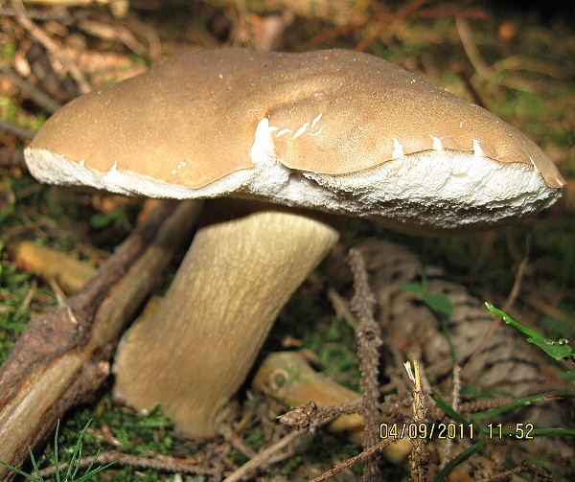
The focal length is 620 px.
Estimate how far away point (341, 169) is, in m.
0.163
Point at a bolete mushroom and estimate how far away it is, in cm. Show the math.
Location: (275, 164)
Edges: (41, 179), (509, 126)
Size in the image = √((509 − 41)² + (179 − 126)²) = 471 px
Physical size ≈ 13.8 cm
Distance from the camera = focal length × physical size / size in the image = 620 × 13.8 / 471 = 18.2 cm
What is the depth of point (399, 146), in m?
0.160
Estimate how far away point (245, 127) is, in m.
0.174
